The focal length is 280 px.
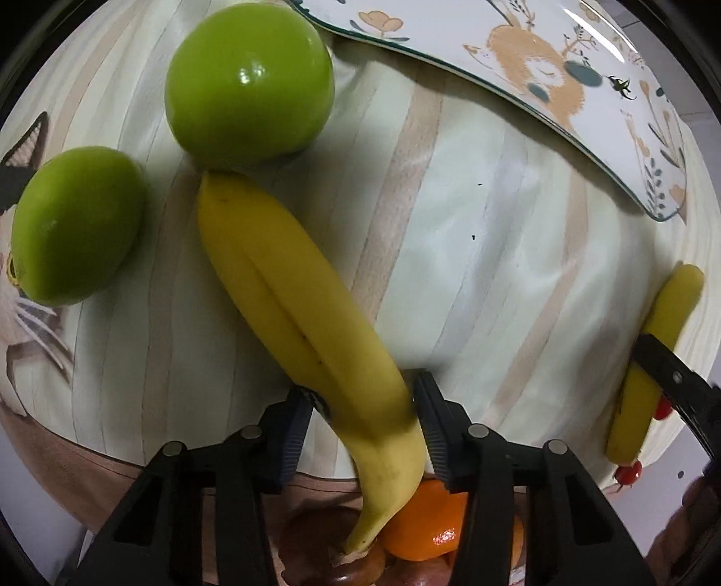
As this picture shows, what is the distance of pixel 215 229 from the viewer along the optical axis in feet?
0.25

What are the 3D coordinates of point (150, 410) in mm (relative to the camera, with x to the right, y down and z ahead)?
(-118, 58, 111)

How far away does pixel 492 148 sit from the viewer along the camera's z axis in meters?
0.09

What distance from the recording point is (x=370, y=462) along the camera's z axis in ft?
0.33

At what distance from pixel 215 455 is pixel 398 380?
0.07 m

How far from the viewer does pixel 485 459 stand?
0.06 meters

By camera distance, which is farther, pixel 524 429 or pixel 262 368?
pixel 524 429

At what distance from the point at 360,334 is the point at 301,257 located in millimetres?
31

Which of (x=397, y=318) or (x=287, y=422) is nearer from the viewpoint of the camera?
(x=287, y=422)

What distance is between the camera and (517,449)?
0.07 metres

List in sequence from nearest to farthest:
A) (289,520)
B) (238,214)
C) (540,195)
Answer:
(238,214) → (540,195) → (289,520)

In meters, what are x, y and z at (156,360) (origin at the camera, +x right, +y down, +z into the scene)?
(-0.102, 0.027, 0.106)

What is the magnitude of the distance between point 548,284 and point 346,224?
0.10 meters

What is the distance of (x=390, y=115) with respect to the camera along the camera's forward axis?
8.8 centimetres

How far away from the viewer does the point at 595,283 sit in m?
0.11

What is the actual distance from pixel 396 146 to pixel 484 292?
7.1 centimetres

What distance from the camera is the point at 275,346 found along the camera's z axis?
8.8 centimetres

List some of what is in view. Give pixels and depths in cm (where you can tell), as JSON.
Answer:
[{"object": "orange", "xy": [428, 523]}, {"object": "yellow banana", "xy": [289, 280], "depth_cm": 8.0}, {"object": "green round fruit", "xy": [248, 81]}, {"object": "striped cloth", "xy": [473, 271], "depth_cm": 10.8}]
